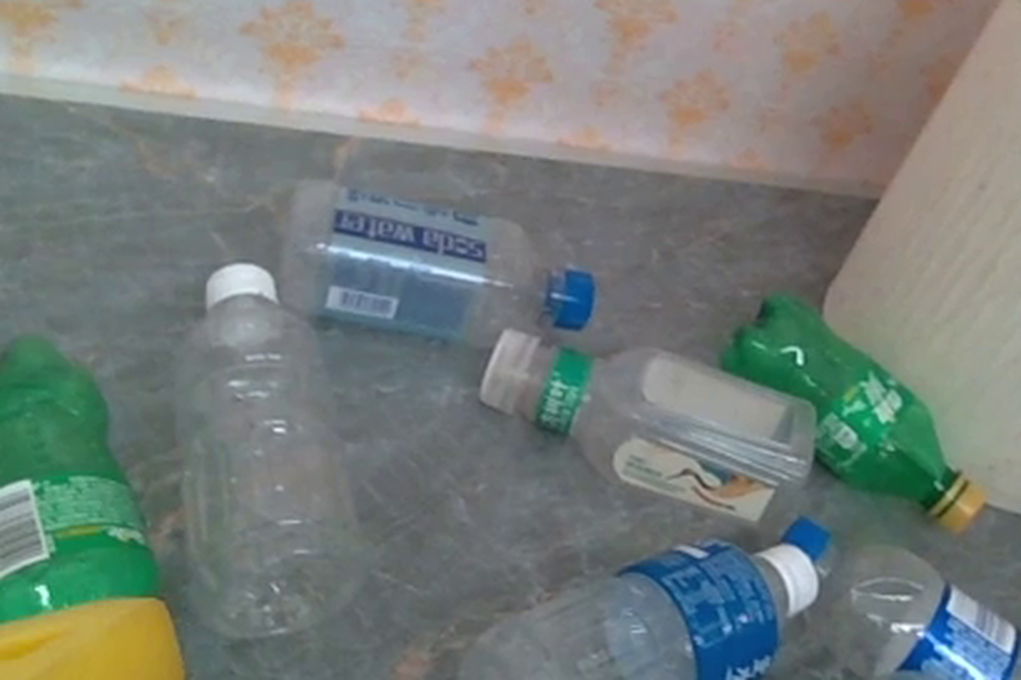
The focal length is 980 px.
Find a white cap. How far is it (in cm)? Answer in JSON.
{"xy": [506, 379], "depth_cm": 47.5}
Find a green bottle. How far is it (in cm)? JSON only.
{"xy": [41, 519], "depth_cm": 31.5}
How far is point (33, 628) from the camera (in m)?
0.09
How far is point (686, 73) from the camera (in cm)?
70.9
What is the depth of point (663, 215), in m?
0.68
